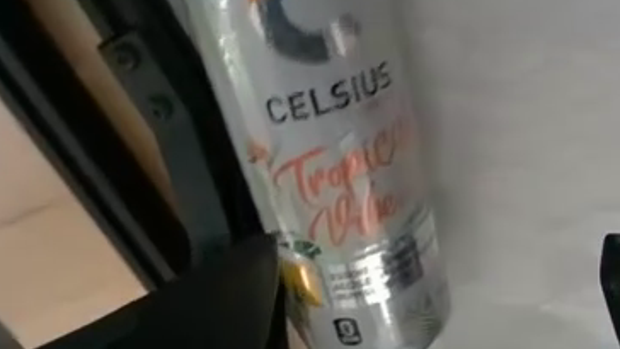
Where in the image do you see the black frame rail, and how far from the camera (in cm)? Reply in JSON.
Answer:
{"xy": [164, 138], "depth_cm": 18.6}

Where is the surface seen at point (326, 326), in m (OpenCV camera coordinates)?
(0.005, 0.045, 0.166)

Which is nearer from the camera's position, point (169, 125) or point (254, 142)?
point (254, 142)

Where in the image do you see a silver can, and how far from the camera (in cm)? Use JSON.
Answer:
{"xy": [329, 140], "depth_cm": 14.1}

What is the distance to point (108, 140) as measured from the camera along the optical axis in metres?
0.209

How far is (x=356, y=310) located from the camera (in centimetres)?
16.0

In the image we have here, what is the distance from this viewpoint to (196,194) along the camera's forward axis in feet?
0.625

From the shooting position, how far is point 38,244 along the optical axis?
0.260 meters

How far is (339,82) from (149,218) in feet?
0.359

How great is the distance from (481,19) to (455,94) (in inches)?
1.02

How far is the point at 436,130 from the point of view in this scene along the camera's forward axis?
18.7 centimetres

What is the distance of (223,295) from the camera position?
3.25 inches

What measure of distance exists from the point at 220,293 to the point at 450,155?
0.418ft

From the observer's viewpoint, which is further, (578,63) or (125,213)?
(125,213)

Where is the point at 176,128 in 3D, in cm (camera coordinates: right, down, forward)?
(-4.2, -1.5, 18.4)

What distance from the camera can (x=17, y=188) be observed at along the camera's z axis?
9.69 inches

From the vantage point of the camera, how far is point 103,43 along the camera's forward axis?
0.178 meters

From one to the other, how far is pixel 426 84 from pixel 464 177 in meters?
0.037

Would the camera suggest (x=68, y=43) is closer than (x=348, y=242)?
No
